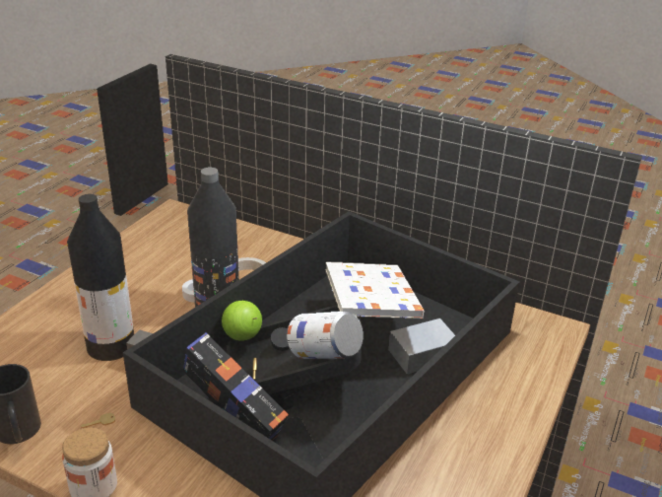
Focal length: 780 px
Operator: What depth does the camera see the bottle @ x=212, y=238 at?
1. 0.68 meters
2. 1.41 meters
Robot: 2
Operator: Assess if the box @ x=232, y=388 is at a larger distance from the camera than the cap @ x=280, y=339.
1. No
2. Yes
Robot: 1
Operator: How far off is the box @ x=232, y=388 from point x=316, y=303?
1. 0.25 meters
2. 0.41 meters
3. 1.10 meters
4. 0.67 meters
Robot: 2
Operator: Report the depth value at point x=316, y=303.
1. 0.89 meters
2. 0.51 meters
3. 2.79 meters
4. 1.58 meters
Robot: 4
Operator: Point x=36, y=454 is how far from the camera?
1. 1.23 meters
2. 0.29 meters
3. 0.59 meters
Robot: 1
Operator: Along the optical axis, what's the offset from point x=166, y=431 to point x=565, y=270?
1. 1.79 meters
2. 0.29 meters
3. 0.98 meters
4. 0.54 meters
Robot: 2
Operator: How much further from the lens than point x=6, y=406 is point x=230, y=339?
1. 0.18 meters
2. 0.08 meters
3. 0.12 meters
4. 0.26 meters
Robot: 4
